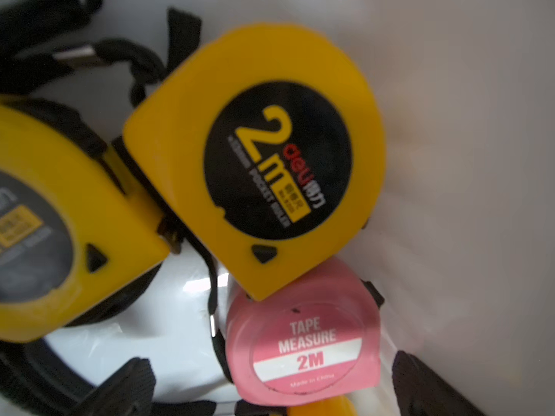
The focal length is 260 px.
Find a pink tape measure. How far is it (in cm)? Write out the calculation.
Pixel: (303, 341)
Edges: (226, 355), (379, 315)
Span in pixels = √((379 - 226)² + (355 - 315)²) = 158 px
Physical span ≈ 5.7 cm
Distance from the camera = focal length × physical span / span in pixels = 260 × 5.7 / 158 = 9.4 cm
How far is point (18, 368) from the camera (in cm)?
9.2
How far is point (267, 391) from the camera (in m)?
0.097
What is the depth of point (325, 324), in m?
0.090
